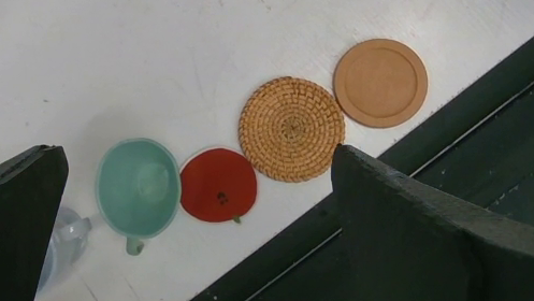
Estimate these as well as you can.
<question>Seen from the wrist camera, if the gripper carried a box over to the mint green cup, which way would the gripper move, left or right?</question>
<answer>Left</answer>
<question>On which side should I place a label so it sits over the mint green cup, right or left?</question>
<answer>Left</answer>
